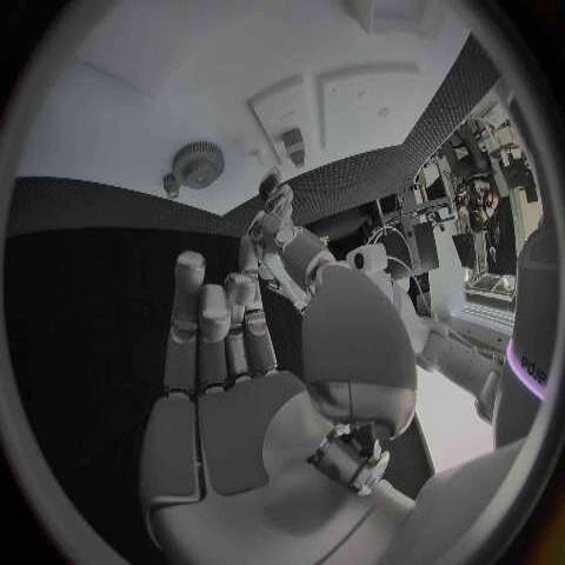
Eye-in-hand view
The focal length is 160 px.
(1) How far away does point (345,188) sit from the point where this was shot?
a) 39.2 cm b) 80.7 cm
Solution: a
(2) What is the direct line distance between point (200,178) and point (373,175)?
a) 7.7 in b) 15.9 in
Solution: b
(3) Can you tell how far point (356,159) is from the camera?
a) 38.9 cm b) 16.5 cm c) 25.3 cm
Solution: c
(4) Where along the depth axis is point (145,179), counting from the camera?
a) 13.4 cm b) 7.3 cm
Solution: a
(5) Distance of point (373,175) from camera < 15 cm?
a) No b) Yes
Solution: a
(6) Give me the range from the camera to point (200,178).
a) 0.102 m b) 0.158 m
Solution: b
